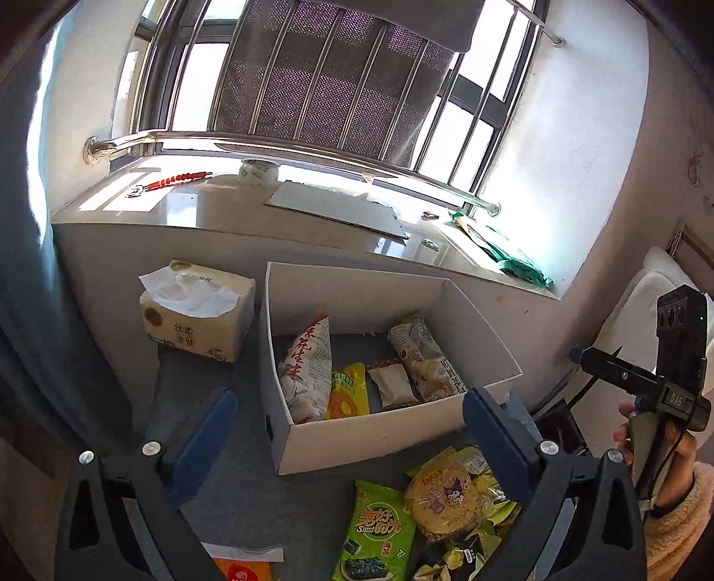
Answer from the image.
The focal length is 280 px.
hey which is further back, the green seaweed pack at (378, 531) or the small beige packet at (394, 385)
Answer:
small beige packet
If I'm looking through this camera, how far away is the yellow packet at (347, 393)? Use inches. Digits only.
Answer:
12.4
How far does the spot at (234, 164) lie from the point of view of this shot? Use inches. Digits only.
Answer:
25.6
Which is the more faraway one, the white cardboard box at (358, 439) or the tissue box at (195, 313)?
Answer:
tissue box
